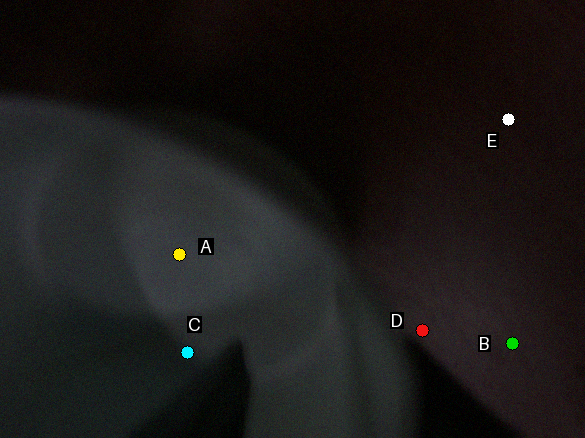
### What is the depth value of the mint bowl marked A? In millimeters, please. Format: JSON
{"estimate_mm": 112}

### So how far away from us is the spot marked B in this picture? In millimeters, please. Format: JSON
{"estimate_mm": 119}

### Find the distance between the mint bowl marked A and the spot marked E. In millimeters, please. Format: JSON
{"estimate_mm": 91}

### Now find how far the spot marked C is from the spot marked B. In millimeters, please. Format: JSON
{"estimate_mm": 103}

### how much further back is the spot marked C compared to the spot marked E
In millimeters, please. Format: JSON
{"estimate_mm": 40}

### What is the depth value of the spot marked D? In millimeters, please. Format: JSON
{"estimate_mm": 121}

